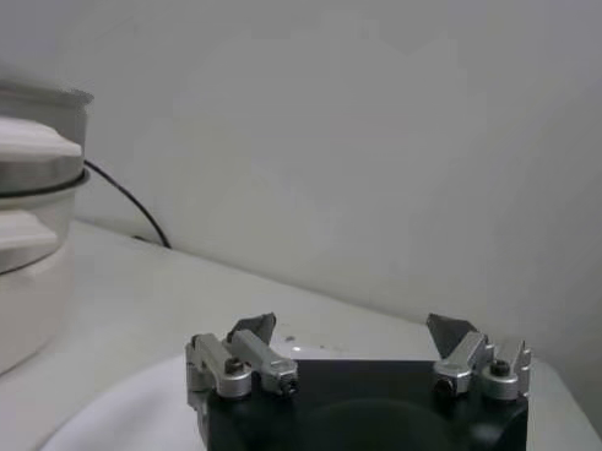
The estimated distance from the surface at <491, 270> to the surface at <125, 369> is 45.8 centimeters.
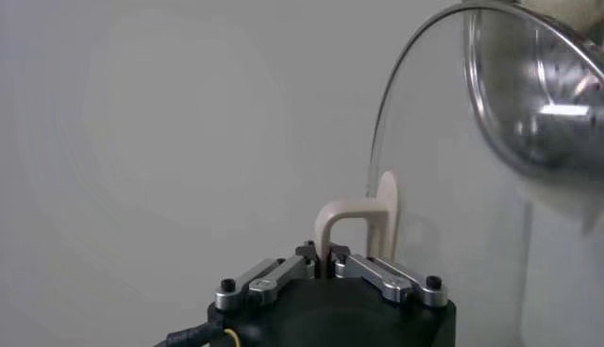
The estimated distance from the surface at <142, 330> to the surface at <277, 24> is 73.7 centimeters.
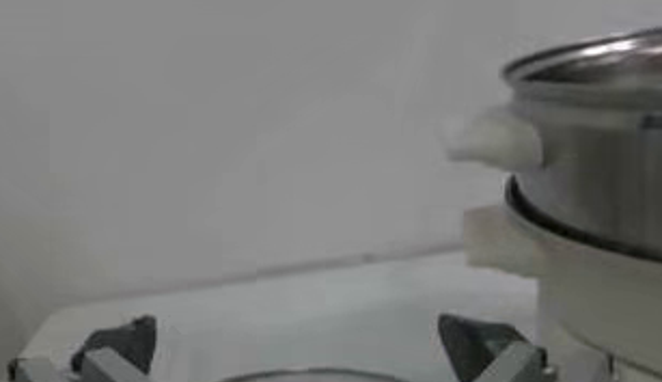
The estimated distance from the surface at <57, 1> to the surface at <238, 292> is 34.5 centimeters.
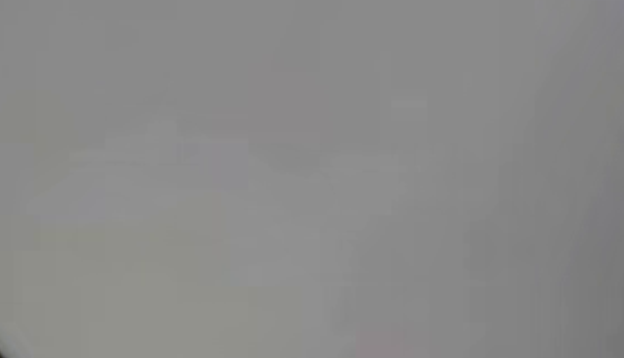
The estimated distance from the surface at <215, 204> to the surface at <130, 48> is 16.2 centimeters.
